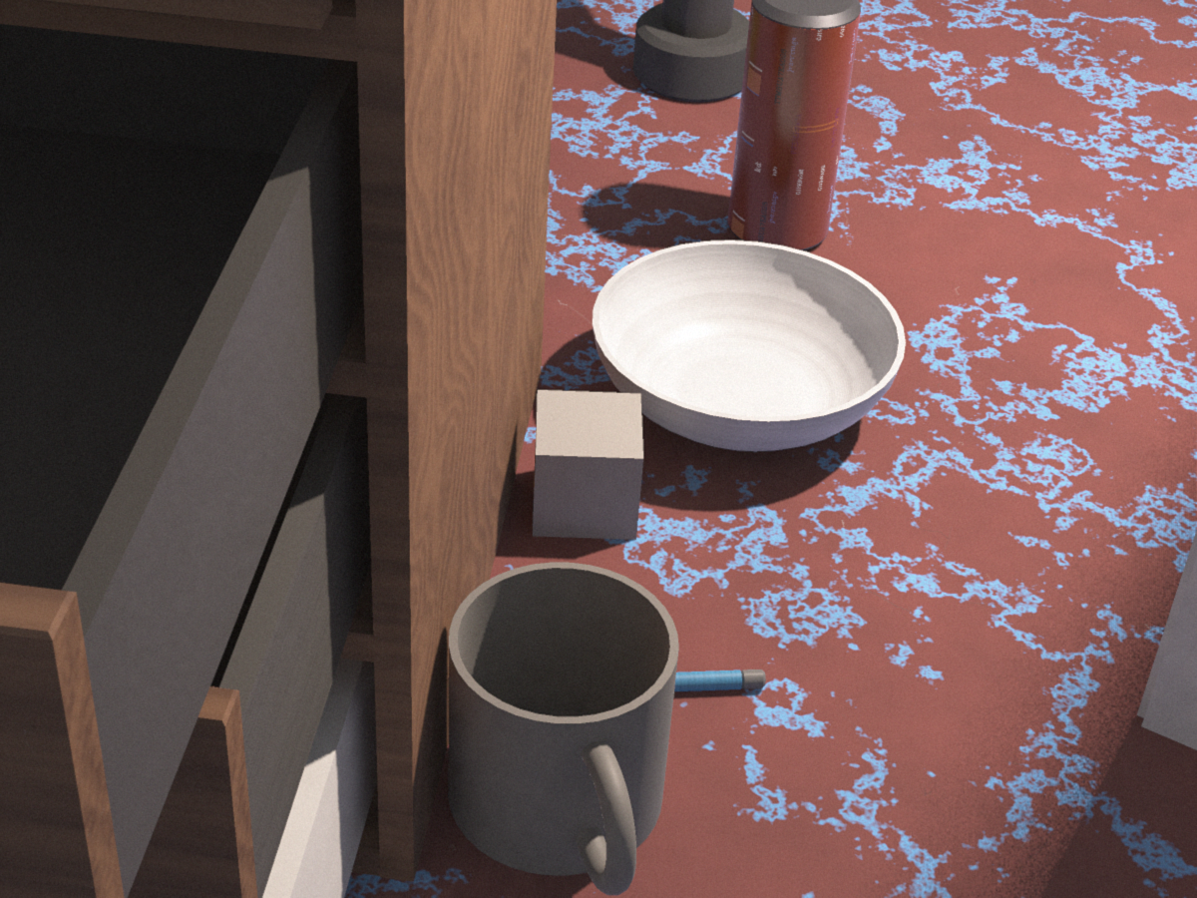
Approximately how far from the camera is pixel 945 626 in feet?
2.603

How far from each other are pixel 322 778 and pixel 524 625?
129mm

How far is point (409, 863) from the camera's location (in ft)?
2.205

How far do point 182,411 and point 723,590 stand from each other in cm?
43.1

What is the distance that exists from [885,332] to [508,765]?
334 millimetres

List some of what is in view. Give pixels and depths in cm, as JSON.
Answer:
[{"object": "block", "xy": [588, 464], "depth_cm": 80.0}, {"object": "mug", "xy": [561, 763], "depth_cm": 64.7}]

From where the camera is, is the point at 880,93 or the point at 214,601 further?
the point at 880,93

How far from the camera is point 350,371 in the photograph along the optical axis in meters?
0.544

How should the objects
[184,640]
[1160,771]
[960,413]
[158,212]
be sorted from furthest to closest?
1. [960,413]
2. [1160,771]
3. [158,212]
4. [184,640]

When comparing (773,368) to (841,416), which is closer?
(841,416)

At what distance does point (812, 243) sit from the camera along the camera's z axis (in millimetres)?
1004

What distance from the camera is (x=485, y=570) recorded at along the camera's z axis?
78.3 cm

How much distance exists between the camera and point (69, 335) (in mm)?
539

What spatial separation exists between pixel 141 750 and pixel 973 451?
1.843ft

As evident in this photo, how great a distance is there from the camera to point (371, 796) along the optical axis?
689 millimetres

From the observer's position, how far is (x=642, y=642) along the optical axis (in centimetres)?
69.8

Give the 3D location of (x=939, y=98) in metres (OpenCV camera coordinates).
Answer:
(0.201, -0.207, 1.149)

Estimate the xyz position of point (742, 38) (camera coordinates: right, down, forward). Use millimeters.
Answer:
(83, -236, 1120)
